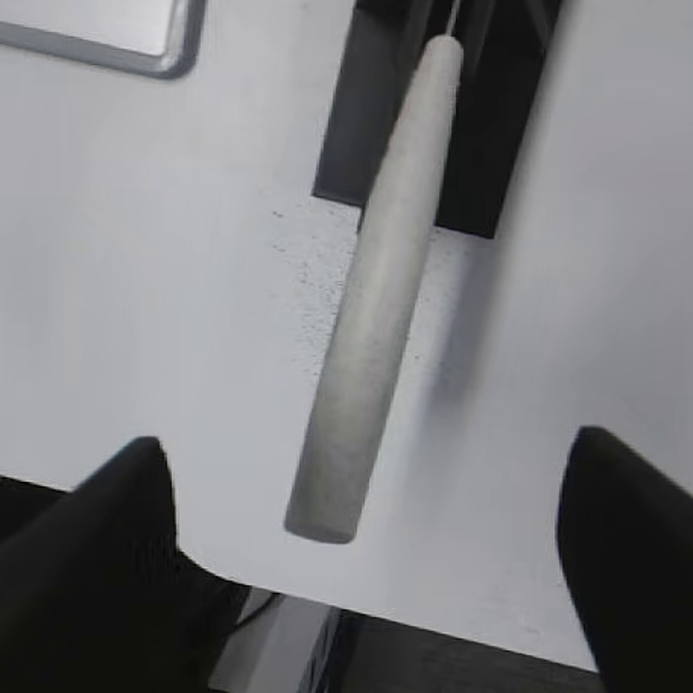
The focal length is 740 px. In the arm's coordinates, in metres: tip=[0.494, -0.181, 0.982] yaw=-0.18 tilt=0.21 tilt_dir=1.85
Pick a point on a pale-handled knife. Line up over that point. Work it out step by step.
Pale-handled knife: pixel (370, 303)
Going straight down, the gripper lands at: (387, 384)
Gap right in the image ≈ -0.005 m
Gap up in the image ≈ 0.019 m
Image right, in the arm's axes = (cos(yaw), sin(yaw)) = (cos(-0.18), sin(-0.18)) = (0.984, -0.179)
Image up, in the arm's axes = (-sin(yaw), cos(yaw)) = (0.179, 0.984)
Move = gap right × image right + gap up × image up = -0.005 × (0.984, -0.179) + 0.019 × (0.179, 0.984) = (-0.002, 0.020) m
Goal = tip + move = (0.494, -0.181) + (-0.002, 0.020) = (0.492, -0.161) m
Length of the move = √((-0.002)² + 0.020²) = 0.02010 m
Already lined up (within 0.02 m)? 0.02010 ≥ 0.02, so no
